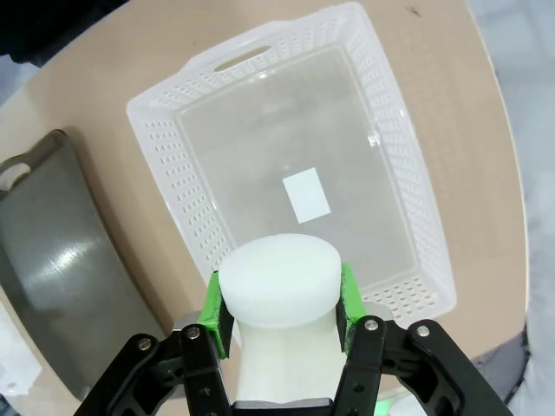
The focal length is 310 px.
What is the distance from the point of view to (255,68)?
10.96 inches

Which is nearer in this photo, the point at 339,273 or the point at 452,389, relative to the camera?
the point at 452,389

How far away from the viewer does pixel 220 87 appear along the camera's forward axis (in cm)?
28.9

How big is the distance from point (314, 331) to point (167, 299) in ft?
0.952

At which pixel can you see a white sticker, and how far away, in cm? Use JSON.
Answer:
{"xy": [305, 195], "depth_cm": 32.1}

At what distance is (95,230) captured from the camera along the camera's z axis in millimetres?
342

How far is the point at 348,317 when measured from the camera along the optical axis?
0.111 metres

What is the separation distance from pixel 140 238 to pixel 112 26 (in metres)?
0.256

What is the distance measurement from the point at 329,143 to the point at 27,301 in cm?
51.5

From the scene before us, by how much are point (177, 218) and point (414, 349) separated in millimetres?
217

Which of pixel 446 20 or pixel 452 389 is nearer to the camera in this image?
pixel 452 389

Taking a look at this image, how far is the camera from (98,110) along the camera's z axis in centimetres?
30.9

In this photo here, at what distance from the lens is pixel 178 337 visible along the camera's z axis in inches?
4.03

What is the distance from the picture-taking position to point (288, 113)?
301 millimetres

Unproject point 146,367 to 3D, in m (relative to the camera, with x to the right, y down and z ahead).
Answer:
(-0.043, 0.049, 0.088)

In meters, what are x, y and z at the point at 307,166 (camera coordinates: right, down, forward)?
(0.029, -0.049, 0.314)

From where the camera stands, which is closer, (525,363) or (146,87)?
(146,87)

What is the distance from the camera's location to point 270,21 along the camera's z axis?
0.277 meters
